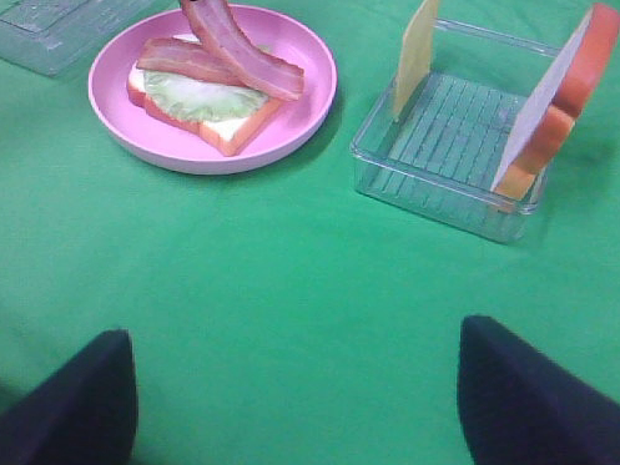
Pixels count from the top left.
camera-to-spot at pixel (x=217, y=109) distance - 0.490 metres
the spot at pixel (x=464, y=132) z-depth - 0.519 metres
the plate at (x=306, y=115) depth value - 0.515 metres
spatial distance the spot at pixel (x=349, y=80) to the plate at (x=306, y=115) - 0.071 metres
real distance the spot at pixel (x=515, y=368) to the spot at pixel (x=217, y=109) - 0.423 metres
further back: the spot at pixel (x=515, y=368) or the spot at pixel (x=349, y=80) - the spot at pixel (x=349, y=80)
